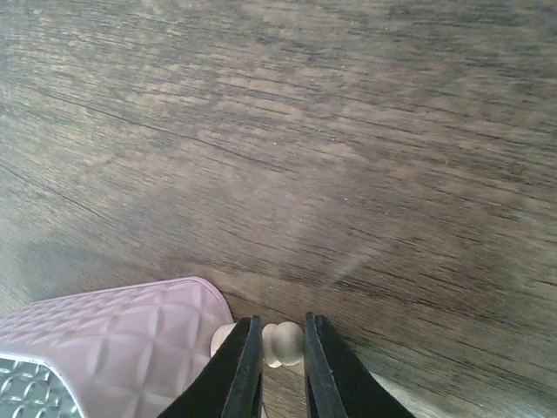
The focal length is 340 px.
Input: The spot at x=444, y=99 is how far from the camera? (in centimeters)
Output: 7 cm
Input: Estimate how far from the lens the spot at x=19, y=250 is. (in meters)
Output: 0.20 m
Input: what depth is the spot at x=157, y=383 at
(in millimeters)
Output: 88 mm
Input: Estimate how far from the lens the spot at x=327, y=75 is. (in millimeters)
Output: 79 mm
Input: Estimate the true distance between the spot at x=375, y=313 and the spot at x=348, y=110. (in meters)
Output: 0.05 m
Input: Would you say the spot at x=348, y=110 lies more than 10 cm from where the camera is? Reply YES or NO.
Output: NO
